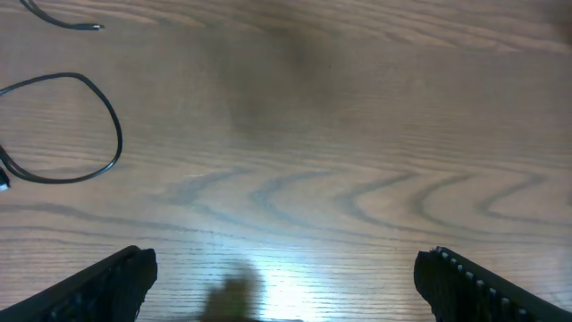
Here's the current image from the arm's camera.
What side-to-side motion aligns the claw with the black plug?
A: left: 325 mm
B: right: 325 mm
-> A: left: 325 mm
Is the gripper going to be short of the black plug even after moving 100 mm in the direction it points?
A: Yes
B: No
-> A: Yes
